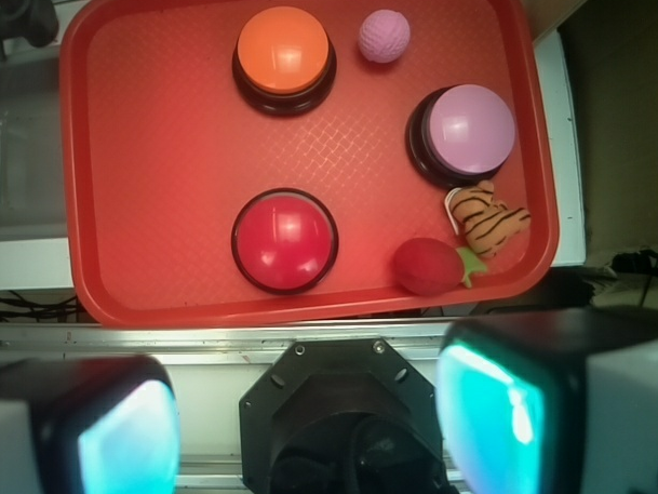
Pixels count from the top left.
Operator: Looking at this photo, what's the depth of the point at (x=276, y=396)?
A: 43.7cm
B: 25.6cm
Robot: B
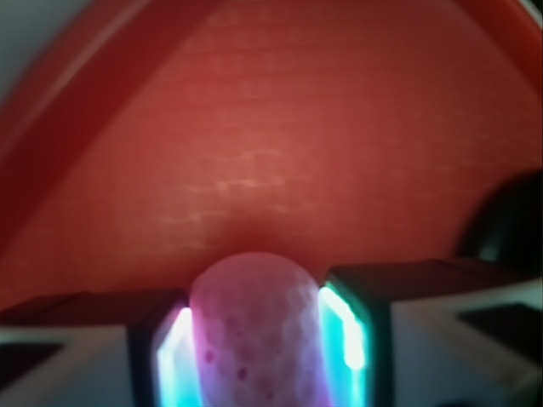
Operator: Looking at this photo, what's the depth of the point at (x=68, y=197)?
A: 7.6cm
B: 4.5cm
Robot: A
